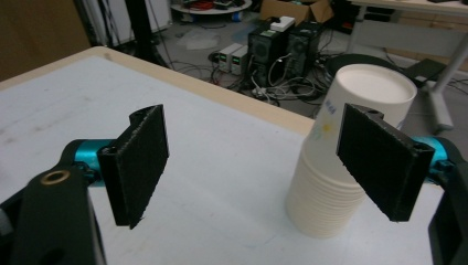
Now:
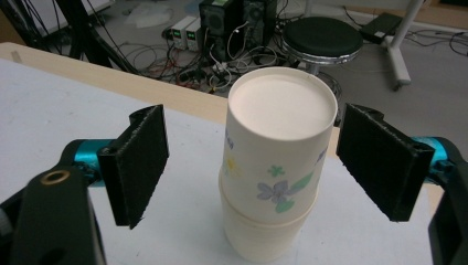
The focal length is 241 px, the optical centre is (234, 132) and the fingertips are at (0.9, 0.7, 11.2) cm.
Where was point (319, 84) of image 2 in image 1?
[400, 79]
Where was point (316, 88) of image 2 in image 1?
[397, 81]
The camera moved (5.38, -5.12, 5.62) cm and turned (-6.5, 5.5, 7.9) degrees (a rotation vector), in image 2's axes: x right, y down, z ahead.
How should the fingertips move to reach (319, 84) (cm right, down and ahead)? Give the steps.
Same point in image 1: (400, 79)
Lens distortion: small
Corrected for the turn = (400, 79) rotated by (6.5, -5.5, -7.9) degrees = (363, 33)
Parallax in y = 33 - 84 = -51 px
Pixels from centre = 33 - 132 = -99 px
Depth = (focal length · move down - pixels from centre · move ahead) / parallax = (241 · (-5.12) - (-99) · 5.62) / (-51) = (-1233.92 - (-556.38)) / (-51) = -677.54 / (-51) = 13.3 cm
Right of the camera = (x - centre x) · depth / focal length = (319 - 234) · 13.3 / 241 = 4.7 cm
Down from the camera = (y - centre y) · depth / focal length = (84 - 132) · 13.3 / 241 = -2.6 cm
Offset = (right, down, depth) - fingertips = (4.7, -2.6, 13.3) - (0.9, 0.7, 11.2) = (3.8, -3.3, 2.1) cm
Between the fingers? no
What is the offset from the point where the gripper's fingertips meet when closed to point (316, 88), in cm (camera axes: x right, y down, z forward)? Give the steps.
Same point in image 1: (397, 81)
Lens distortion: small
Corrected for the turn = (397, 81) rotated by (6.5, -5.5, -7.9) degrees = (360, 35)
Parallax in y = 35 - 88 = -53 px
Pixels from centre = 35 - 132 = -97 px
Depth = (focal length · move down - pixels from centre · move ahead) / parallax = (241 · (-5.12) - (-97) · 5.62) / (-53) = (-1233.92 - (-545.14)) / (-53) = -688.78 / (-53) = 13.0 cm
Right of the camera = (x - centre x) · depth / focal length = (316 - 234) · 13.0 / 241 = 4.4 cm
Down from the camera = (y - centre y) · depth / focal length = (88 - 132) · 13.0 / 241 = -2.4 cm
Offset = (right, down, depth) - fingertips = (4.4, -2.4, 13.0) - (0.9, 0.7, 11.2) = (3.5, -3.1, 1.8) cm
Between the fingers? no
